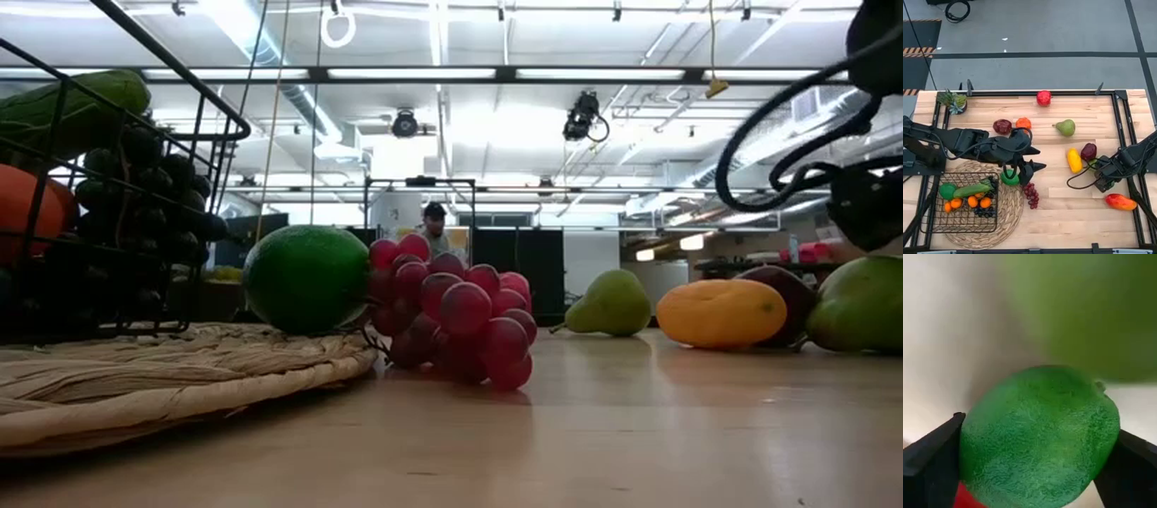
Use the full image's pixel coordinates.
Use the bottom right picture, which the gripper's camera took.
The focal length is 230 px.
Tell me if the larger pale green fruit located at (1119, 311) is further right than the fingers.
yes
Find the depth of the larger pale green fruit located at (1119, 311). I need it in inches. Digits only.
3.4
